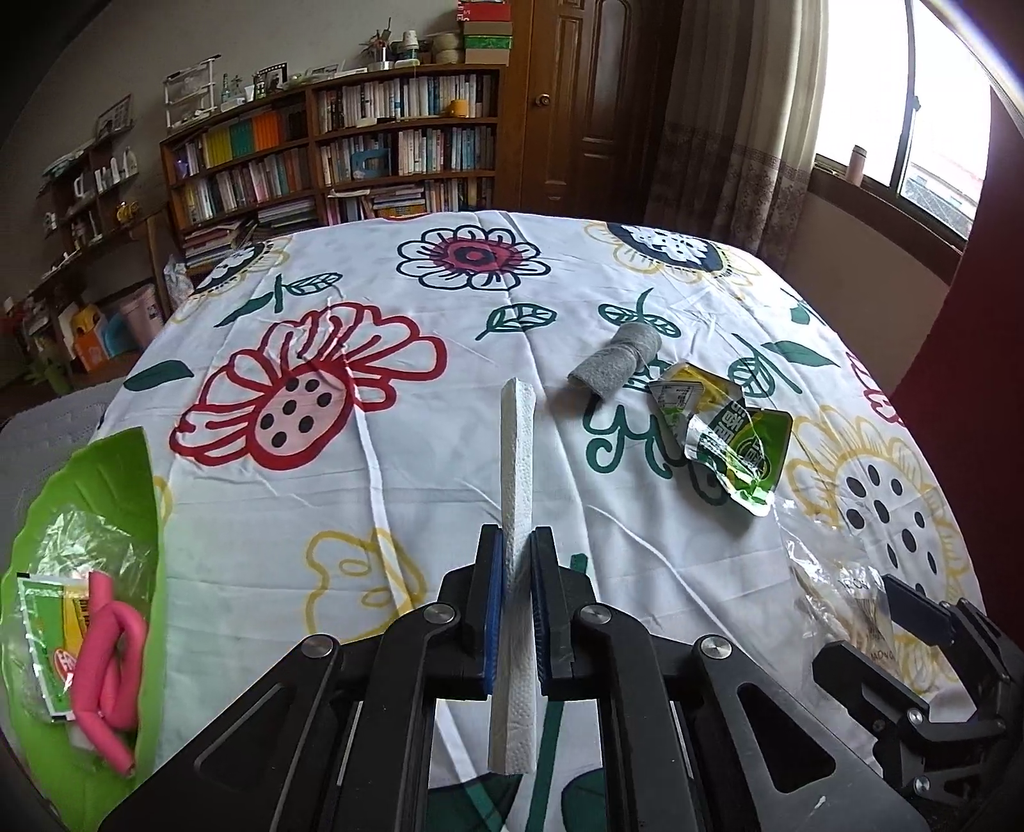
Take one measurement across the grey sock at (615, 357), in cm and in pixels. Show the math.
True size ≈ 2.5 cm
Edges: (605, 346), (631, 375)
Apparent size = √((631 − 605)² + (375 − 346)²) = 39 px
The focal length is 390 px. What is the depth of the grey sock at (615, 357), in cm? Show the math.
Distance = focal length × true size / apparent size = 390 × 2.5 / 39 = 25.0 cm
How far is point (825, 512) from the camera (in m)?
0.19
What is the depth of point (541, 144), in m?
1.52
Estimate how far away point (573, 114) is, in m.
1.43
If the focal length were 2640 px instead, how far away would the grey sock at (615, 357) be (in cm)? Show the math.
Distance = focal length × true size / apparent size = 2640 × 2.5 / 39 = 169.2 cm
